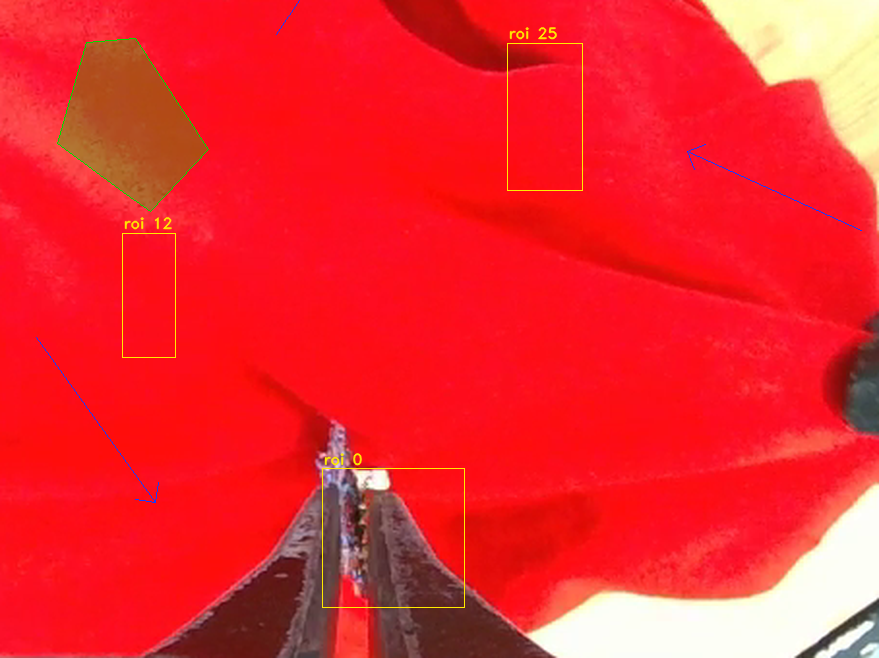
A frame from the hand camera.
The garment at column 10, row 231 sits 18 centimeters from the camera.
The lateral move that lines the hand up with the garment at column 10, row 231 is 7 centimeters to the left.
